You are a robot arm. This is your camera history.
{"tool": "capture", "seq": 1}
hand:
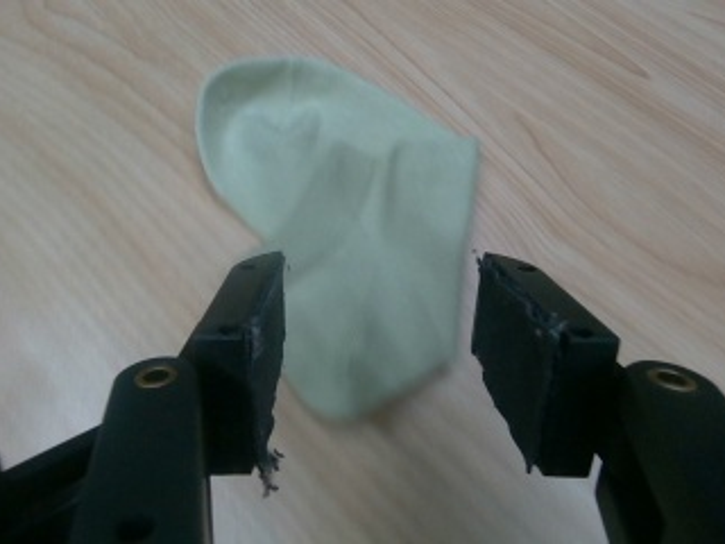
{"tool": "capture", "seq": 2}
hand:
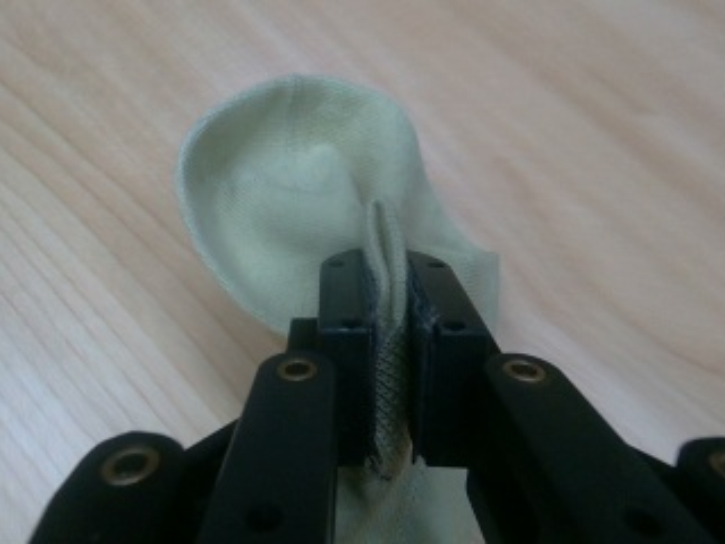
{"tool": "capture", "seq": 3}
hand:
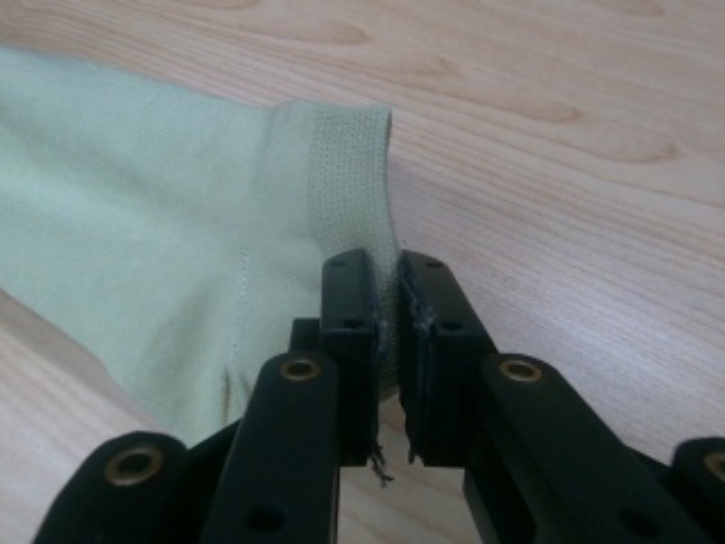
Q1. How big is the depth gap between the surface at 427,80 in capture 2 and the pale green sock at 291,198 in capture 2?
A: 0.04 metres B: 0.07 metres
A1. B: 0.07 metres

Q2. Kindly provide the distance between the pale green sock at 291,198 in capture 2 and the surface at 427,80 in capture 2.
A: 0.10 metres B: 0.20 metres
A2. A: 0.10 metres

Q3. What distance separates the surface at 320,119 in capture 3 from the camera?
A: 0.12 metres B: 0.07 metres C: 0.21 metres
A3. A: 0.12 metres

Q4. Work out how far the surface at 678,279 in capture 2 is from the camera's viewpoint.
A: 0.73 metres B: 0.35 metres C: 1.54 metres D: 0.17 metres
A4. D: 0.17 metres

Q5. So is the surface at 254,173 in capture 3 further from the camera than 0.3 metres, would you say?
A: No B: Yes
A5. A: No

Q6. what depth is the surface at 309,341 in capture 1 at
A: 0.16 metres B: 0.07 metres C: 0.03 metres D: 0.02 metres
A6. A: 0.16 metres

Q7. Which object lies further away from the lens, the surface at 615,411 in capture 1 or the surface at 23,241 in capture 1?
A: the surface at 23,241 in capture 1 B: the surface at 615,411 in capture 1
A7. A: the surface at 23,241 in capture 1

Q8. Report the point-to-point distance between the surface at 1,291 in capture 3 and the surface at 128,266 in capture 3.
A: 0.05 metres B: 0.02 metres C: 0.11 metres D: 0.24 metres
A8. A: 0.05 metres

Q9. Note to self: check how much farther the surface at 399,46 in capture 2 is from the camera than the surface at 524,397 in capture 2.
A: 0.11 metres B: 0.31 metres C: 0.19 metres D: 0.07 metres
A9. A: 0.11 metres

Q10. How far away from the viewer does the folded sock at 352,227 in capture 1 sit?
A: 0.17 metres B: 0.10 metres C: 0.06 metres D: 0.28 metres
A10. A: 0.17 metres

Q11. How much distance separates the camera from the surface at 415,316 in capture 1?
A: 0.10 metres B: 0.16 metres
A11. B: 0.16 metres

